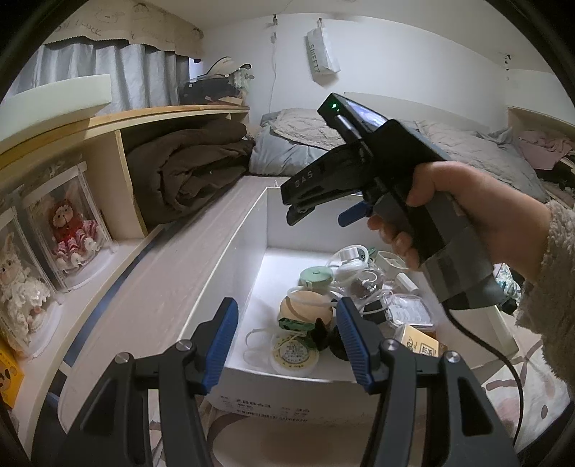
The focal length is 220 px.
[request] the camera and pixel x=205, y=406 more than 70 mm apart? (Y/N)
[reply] Y
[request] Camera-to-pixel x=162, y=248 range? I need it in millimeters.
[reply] 434 mm
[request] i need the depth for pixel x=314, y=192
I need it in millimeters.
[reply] 179 mm
